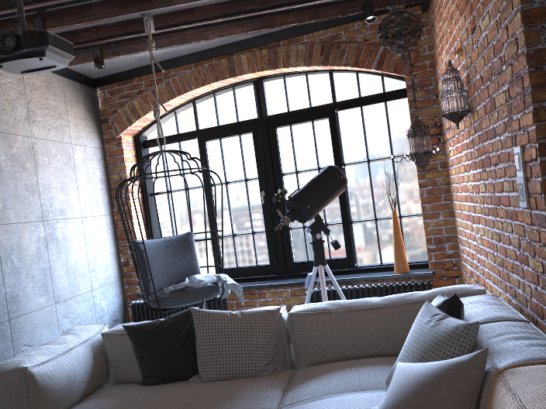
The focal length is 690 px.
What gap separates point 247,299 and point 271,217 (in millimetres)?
808

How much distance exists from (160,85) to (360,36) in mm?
1989

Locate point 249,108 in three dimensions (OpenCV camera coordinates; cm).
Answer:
(-154, -619, 4474)

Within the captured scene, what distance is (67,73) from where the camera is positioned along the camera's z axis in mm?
6294

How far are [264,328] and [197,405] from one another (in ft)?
1.94

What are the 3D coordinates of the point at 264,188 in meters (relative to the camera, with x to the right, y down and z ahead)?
(-0.09, -0.15, 6.52)

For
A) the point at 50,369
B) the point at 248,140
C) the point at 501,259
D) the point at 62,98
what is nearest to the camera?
the point at 50,369

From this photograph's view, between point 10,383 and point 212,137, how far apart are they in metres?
4.03

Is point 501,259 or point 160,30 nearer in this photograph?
point 501,259

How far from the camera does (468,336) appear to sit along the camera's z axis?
2.48 m

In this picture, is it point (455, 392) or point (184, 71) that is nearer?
point (455, 392)

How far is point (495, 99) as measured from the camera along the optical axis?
328 centimetres

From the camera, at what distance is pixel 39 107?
564 centimetres

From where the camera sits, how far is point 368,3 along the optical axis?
531 cm

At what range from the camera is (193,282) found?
4908 millimetres

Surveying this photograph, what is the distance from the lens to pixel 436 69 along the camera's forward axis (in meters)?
5.42

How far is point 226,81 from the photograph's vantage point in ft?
21.0

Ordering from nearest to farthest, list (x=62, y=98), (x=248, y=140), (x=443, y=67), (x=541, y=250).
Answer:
(x=541, y=250) → (x=443, y=67) → (x=62, y=98) → (x=248, y=140)

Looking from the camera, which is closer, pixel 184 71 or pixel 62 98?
pixel 62 98

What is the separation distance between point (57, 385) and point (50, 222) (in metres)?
2.58

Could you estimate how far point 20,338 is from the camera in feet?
15.8

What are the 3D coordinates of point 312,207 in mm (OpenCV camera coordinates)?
(293, 27, 5085)

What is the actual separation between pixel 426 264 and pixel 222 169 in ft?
129
